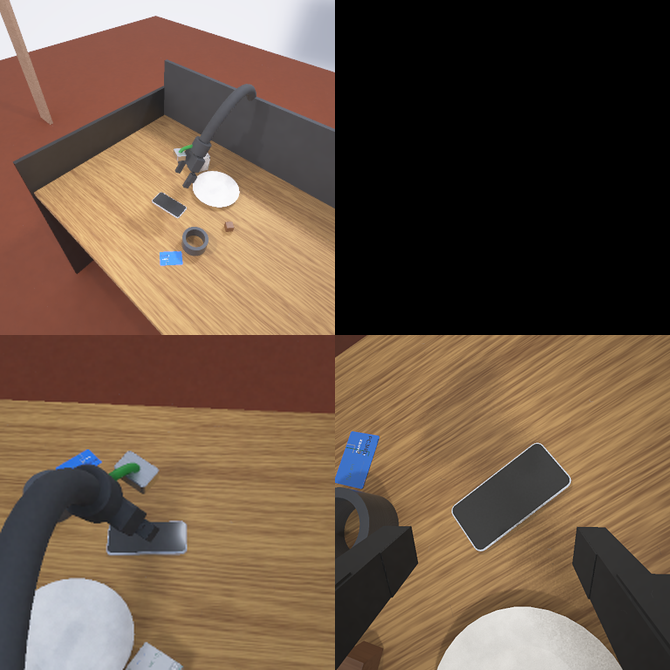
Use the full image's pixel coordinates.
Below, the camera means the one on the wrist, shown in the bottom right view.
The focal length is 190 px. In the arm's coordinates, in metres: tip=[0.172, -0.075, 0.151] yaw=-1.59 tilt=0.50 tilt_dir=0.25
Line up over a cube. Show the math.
Cube: at (363, 657)
Going straight down, the gripper lands at: (521, 537)
Gap right in the picture ~ -0.186 m
Gap up in the picture ~ -0.141 m
Picture right, in the arm's axes = (cos(yaw), sin(yaw)) = (cos(-1.59), sin(-1.59)) = (-0.019, -1.000)
Picture up, in the arm's axes = (-sin(yaw), cos(yaw)) = (1.000, -0.019)
Move = gap right * picture right + gap up * picture up = -0.186 * (-0.019, -1.000) + (-0.141) * (1.000, -0.019) = (-0.137, 0.189) m
Target = tip + move = (0.172, -0.075) + (-0.137, 0.189) = (0.035, 0.114) m
Length of the move = sqrt((-0.137)**2 + 0.189**2) = 0.233 m
Already lined up (within 0.02 m)? 0.233 >= 0.02, so no
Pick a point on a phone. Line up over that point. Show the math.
Phone: at (510, 496)
Going straight down, the gripper lands at: (521, 537)
Gap right in the picture ~ -0.013 m
Gap up in the picture ~ 0.052 m
Picture right, in the arm's axes = (cos(yaw), sin(yaw)) = (cos(-1.59), sin(-1.59)) = (-0.019, -1.000)
Picture up, in the arm's axes = (-sin(yaw), cos(yaw)) = (1.000, -0.019)
Move = gap right * picture right + gap up * picture up = -0.013 * (-0.019, -1.000) + 0.052 * (1.000, -0.019) = (0.052, 0.012) m
Target = tip + move = (0.172, -0.075) + (0.052, 0.012) = (0.224, -0.063) m
Length of the move = sqrt(0.052**2 + 0.012**2) = 0.053 m
Already lined up (within 0.02 m)? 0.053 >= 0.02, so no
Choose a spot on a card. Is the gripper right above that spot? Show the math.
Card: at (357, 459)
Going straight down, the gripper lands at: (521, 537)
Gap right in the picture ~ -0.254 m
Gap up in the picture ~ 0.117 m
Picture right, in the arm's axes = (cos(yaw), sin(yaw)) = (cos(-1.59), sin(-1.59)) = (-0.019, -1.000)
Picture up, in the arm's axes = (-sin(yaw), cos(yaw)) = (1.000, -0.019)
Move = gap right * picture right + gap up * picture up = -0.254 * (-0.019, -1.000) + 0.117 * (1.000, -0.019) = (0.122, 0.252) m
Target = tip + move = (0.172, -0.075) + (0.122, 0.252) = (0.294, 0.177) m
Length of the move = sqrt(0.122**2 + 0.252**2) = 0.280 m
Lined up (within 0.02 m)? 0.280 >= 0.02, so no
